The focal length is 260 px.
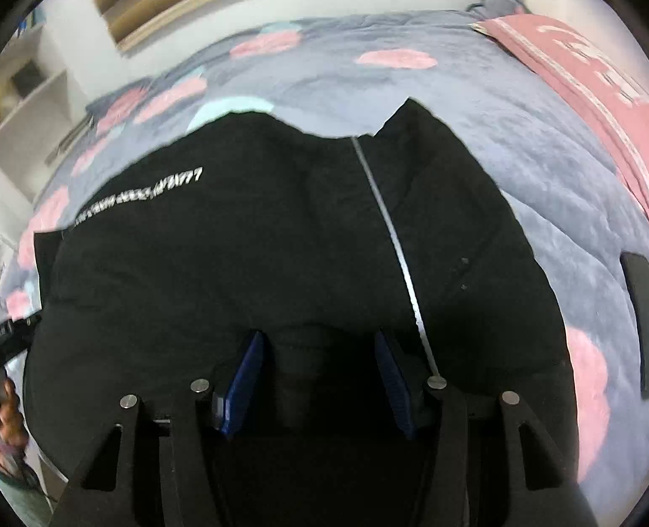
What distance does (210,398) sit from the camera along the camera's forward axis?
63mm

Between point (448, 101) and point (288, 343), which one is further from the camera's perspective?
point (448, 101)

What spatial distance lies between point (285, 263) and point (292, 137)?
0.091 meters

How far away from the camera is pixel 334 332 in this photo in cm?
11.1

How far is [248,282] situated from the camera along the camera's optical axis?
12.0 centimetres

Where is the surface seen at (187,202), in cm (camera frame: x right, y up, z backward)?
(-8.1, 3.7, -13.6)

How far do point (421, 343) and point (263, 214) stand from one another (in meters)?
0.100

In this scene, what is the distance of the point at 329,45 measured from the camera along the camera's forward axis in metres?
0.481

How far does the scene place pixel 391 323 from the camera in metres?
0.111

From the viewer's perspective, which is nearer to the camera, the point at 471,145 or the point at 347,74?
the point at 471,145

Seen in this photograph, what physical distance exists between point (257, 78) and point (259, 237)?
504 millimetres

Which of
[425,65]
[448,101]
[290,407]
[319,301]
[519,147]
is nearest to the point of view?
[290,407]

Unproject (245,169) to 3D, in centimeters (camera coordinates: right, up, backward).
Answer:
(-4.6, 5.5, -14.0)

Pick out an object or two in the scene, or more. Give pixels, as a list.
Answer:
- pink towel (585, 73)
- pale zipper (391, 229)

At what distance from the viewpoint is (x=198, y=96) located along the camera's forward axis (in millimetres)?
460

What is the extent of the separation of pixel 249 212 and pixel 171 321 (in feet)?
0.231

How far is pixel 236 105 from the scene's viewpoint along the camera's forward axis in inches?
15.33

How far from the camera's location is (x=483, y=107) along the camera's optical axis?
10.96 inches
